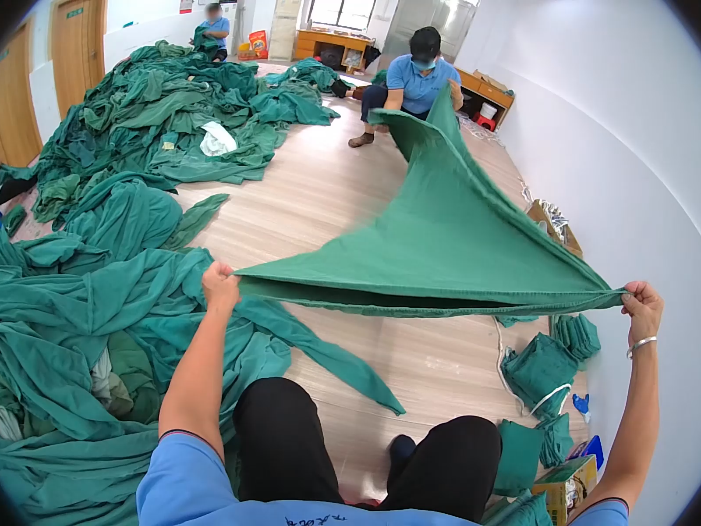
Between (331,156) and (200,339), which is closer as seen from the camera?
(200,339)

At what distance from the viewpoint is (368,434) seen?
662 millimetres

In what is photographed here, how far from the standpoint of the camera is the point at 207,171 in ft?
3.712

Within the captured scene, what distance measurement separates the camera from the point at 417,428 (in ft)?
2.242

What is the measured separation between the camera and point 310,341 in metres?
0.756

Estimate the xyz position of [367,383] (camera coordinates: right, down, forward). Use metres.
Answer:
(0.048, 0.349, 0.728)

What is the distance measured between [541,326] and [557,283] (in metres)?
0.811

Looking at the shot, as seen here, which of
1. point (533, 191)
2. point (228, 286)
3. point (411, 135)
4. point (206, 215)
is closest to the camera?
point (228, 286)

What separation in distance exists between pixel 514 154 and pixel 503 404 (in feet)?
6.086

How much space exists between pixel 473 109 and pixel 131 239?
9.162 ft

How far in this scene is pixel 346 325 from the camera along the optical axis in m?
0.837

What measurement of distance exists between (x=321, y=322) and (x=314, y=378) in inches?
7.46

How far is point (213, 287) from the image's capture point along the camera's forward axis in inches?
15.99

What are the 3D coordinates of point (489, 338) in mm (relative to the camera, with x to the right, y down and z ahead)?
(534, 288, 905)

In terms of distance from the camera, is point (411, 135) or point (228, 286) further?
point (411, 135)

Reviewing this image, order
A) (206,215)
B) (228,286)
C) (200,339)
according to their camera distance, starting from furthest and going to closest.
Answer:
1. (206,215)
2. (228,286)
3. (200,339)

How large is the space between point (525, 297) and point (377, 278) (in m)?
0.256

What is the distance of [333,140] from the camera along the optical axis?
63.61 inches

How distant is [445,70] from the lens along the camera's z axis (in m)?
1.096

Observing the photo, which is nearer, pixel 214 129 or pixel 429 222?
pixel 429 222

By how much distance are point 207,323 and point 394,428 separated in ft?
2.029

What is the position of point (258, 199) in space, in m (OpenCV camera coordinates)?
(-0.409, -0.284, 1.125)

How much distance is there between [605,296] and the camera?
0.879ft
